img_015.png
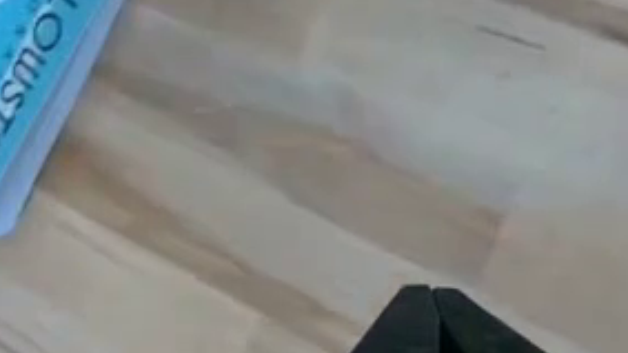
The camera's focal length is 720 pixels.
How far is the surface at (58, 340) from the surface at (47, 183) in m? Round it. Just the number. 0.07
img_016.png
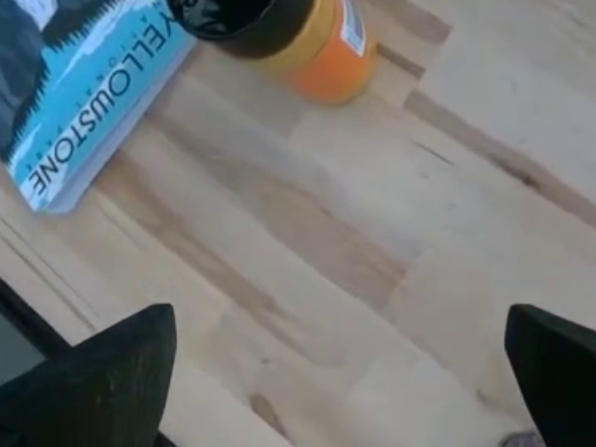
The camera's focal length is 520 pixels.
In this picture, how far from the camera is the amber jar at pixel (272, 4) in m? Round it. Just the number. 0.15
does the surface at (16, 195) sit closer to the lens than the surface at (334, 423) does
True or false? false
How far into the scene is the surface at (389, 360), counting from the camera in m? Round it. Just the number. 0.26
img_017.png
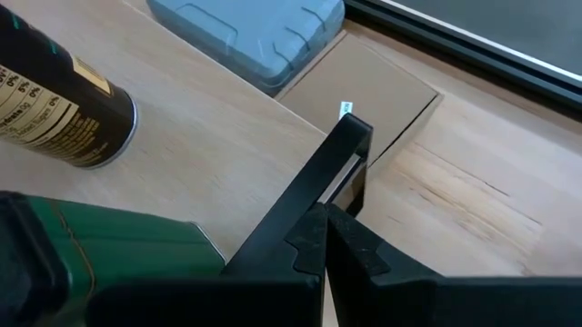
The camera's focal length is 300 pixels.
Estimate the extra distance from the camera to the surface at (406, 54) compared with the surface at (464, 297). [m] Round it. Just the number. 0.27
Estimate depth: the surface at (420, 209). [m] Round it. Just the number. 0.26
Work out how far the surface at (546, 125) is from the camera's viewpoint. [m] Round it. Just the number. 0.26
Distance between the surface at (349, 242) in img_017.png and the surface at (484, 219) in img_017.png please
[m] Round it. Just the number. 0.23
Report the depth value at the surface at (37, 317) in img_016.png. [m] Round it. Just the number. 0.34
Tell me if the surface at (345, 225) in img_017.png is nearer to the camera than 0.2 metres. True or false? true
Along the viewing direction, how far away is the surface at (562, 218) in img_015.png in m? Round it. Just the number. 0.22
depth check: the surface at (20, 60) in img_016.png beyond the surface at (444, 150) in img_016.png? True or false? true
